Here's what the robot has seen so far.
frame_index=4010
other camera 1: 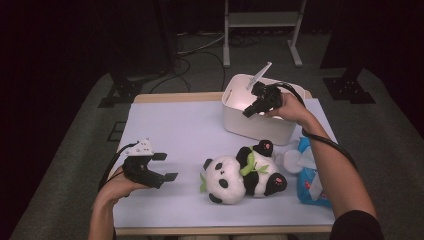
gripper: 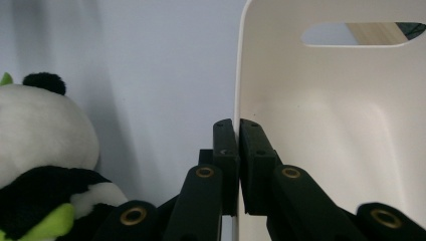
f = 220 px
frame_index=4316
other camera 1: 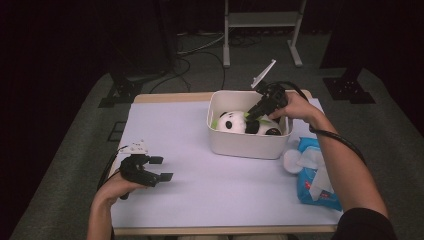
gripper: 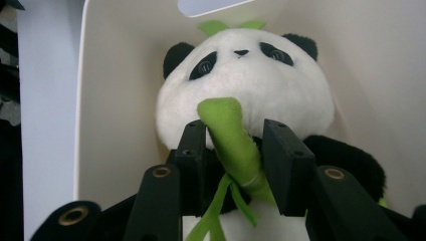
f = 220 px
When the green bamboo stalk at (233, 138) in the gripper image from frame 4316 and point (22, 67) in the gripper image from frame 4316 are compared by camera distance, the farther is point (22, 67) in the gripper image from frame 4316.
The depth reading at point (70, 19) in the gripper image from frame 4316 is 34.9 centimeters.
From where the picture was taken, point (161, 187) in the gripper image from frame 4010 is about 23.1 centimeters away.
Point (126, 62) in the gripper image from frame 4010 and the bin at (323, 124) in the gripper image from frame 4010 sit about 24.8 centimeters from each other.
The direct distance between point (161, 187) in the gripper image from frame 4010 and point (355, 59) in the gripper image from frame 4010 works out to 23.1 centimeters.
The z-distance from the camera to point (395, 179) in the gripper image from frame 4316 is 15.3 centimeters.
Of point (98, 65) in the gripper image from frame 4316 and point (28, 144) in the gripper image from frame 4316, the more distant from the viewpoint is point (28, 144) in the gripper image from frame 4316.
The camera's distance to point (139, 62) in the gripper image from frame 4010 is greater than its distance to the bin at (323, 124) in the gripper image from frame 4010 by 4.5 centimeters.
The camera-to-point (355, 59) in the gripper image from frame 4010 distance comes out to 20.8 centimeters.
